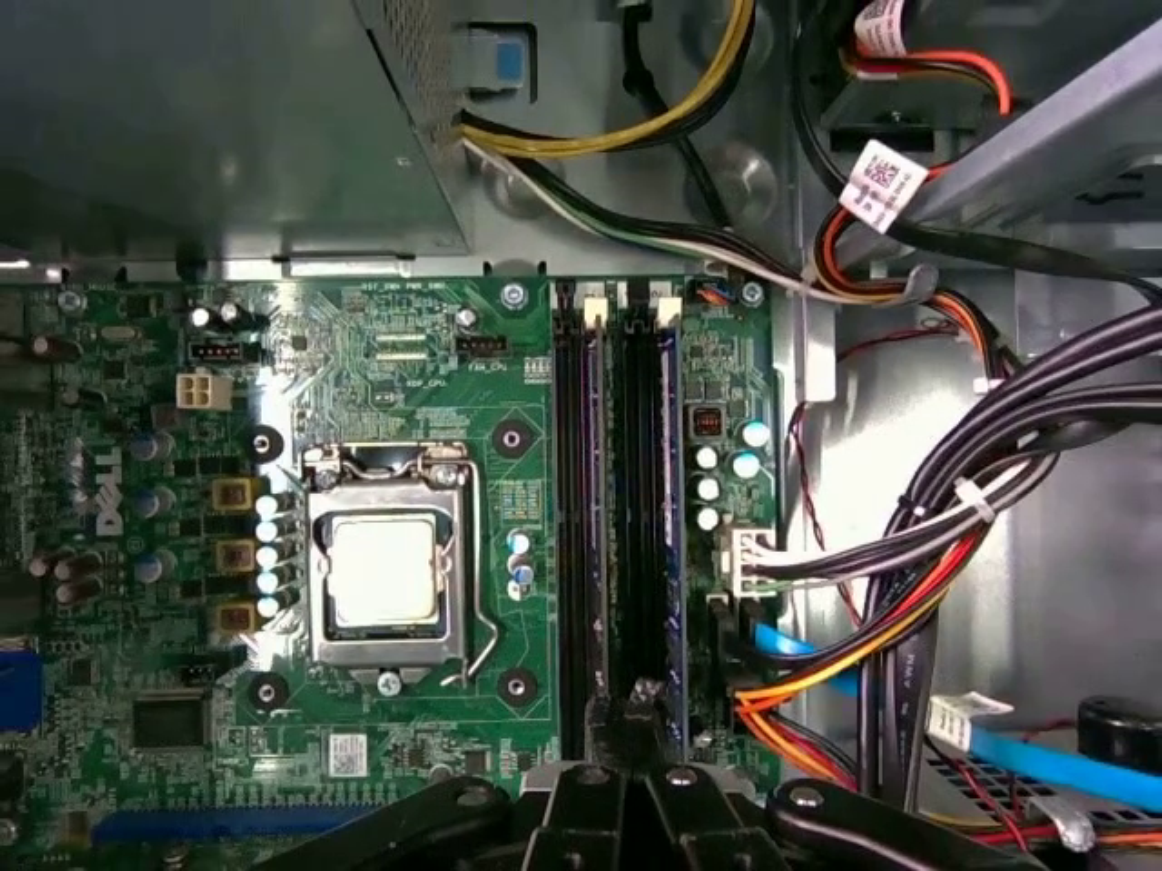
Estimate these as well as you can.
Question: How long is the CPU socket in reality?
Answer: 6.6 centimetres

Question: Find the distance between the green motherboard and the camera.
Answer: 21.6 centimetres

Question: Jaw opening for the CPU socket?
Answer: 4.6 centimetres

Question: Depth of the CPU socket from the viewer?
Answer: 21.3 centimetres

